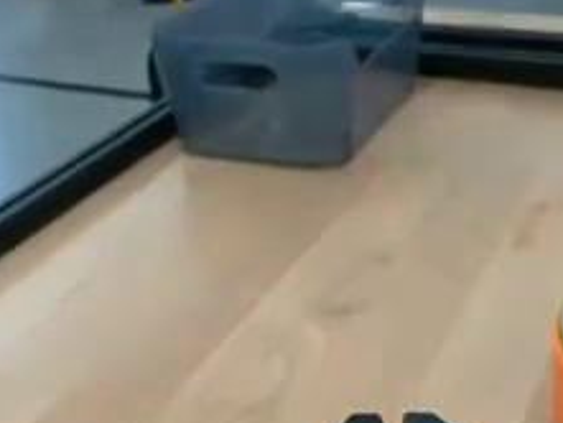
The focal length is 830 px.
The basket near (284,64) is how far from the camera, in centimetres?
50.8 centimetres.
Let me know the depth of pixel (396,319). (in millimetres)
About 386 millimetres.
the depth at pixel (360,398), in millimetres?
Somewhere near 339 millimetres.
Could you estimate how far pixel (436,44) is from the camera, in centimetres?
67.9 centimetres, roughly.
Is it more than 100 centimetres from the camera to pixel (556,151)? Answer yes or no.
No.
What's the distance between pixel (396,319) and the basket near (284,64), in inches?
The distance is about 7.5 inches.
